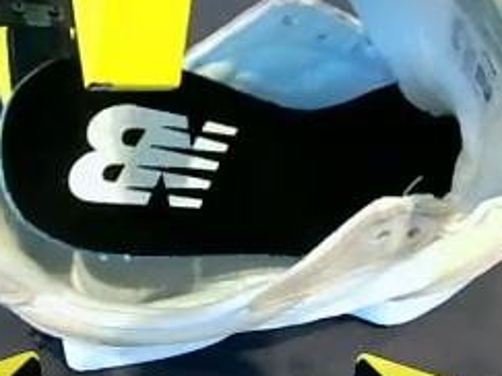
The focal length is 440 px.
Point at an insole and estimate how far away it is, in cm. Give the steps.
Pixel: (199, 166)
Endpoints: (220, 254), (234, 91)
Apparent span = √((234 - 220)² + (254 - 91)²) = 164 px
Real span ≈ 5.5 cm
Distance = focal length · real span / apparent span = 440 · 5.5 / 164 = 14.8 cm
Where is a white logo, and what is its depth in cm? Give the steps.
Pixel: (139, 141)
Endpoints: (142, 203), (161, 112)
Apparent span = √((161 - 142)² + (203 - 112)²) = 93 px
Real span ≈ 2.8 cm
Distance = focal length · real span / apparent span = 440 · 2.8 / 93 = 13.2 cm
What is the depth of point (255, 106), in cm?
14.7
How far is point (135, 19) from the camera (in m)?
0.081
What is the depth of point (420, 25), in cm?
10.3
